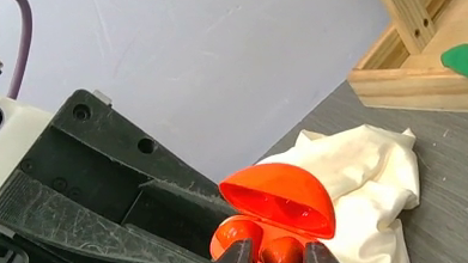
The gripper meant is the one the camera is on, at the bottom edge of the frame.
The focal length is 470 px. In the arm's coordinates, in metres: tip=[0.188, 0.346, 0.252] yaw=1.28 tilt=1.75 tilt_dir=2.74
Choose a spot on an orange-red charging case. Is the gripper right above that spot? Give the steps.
Orange-red charging case: pixel (279, 196)
Going straight down, the gripper lands: below the picture
Error right in the picture ≈ 0.006 m
Error up in the picture ≈ 0.013 m
Picture right, in the arm's axes = (cos(yaw), sin(yaw)) = (cos(1.28), sin(1.28)) = (0.287, 0.958)
Picture up, in the arm's axes = (-sin(yaw), cos(yaw)) = (-0.958, 0.287)
Move = error right × picture right + error up × picture up = 0.006 × (0.287, 0.958) + 0.013 × (-0.958, 0.287) = (-0.011, 0.009) m
New position = tip + move = (0.188, 0.346) + (-0.011, 0.009) = (0.177, 0.355) m
Length of the move = √((-0.011)² + 0.009²) = 0.014 m
Lined up (within 0.02 m)? 0.014 < 0.02, so yes
